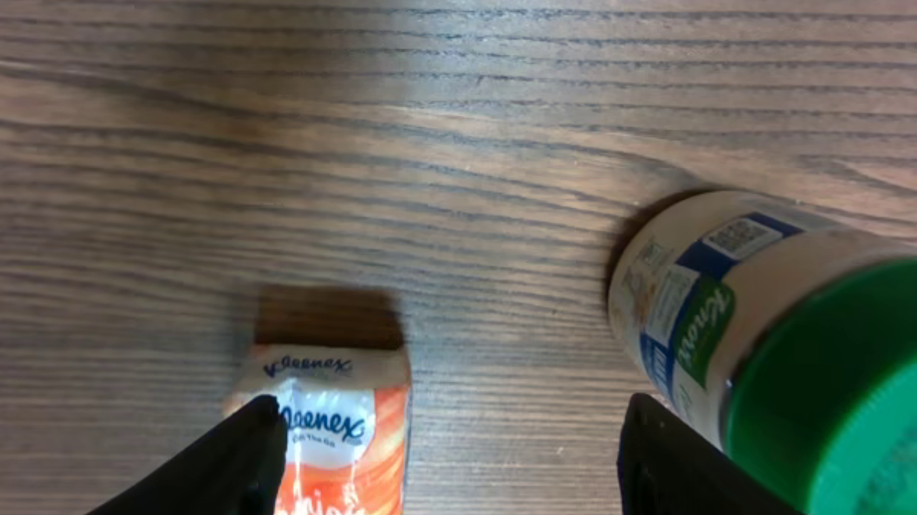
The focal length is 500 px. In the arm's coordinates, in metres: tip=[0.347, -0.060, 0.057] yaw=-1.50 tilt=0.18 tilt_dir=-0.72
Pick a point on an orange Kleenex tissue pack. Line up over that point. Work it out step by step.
Orange Kleenex tissue pack: pixel (340, 446)
Going straight down, the gripper lands at: (400, 287)
Gap right in the image: about -0.020 m
Gap up in the image: about -0.037 m
Image right, in the arm's axes = (cos(yaw), sin(yaw)) = (cos(-1.50), sin(-1.50)) = (0.071, -0.997)
Image up, in the arm's axes = (-sin(yaw), cos(yaw)) = (0.997, 0.071)
Move = gap right * image right + gap up * image up = -0.020 * (0.071, -0.997) + (-0.037) * (0.997, 0.071) = (-0.038, 0.017) m
New position = tip + move = (0.347, -0.060) + (-0.038, 0.017) = (0.309, -0.043) m
Distance to move = sqrt((-0.038)^2 + 0.017^2) = 0.042 m
Lined up before moving (within 0.02 m)? 0.042 >= 0.02, so no
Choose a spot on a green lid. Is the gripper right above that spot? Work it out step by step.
Green lid: pixel (841, 373)
Going straight down, the gripper lands at: (400, 287)
Gap right in the image: about 0.076 m
Gap up in the image: about 0.013 m (as if seen from straight overhead; perspective puts the point's pixel below the landing spot)
Image right, in the arm's axes = (cos(yaw), sin(yaw)) = (cos(-1.50), sin(-1.50)) = (0.071, -0.997)
Image up, in the arm's axes = (-sin(yaw), cos(yaw)) = (0.997, 0.071)
Move = gap right * image right + gap up * image up = 0.076 * (0.071, -0.997) + 0.013 * (0.997, 0.071) = (0.018, -0.075) m
New position = tip + move = (0.347, -0.060) + (0.018, -0.075) = (0.365, -0.135) m
Distance to move = sqrt(0.018^2 + (-0.075)^2) = 0.077 m
Lined up (within 0.02 m)? 0.077 >= 0.02, so no
